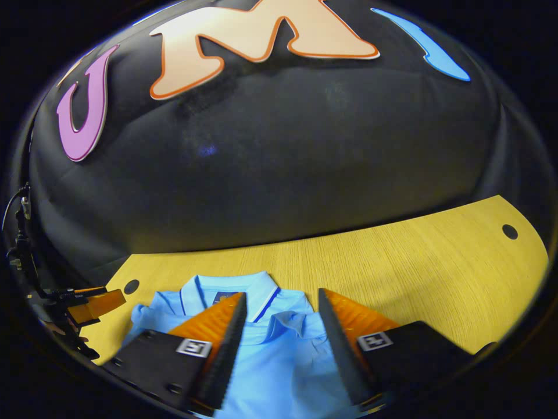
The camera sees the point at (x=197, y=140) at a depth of 24.3 centimetres.
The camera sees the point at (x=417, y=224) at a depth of 27.9 centimetres.
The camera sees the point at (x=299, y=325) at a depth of 17.2 centimetres.
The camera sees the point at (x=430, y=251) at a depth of 21.2 centimetres.
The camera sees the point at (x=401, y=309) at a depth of 15.5 centimetres.
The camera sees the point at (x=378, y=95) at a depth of 20.0 centimetres.
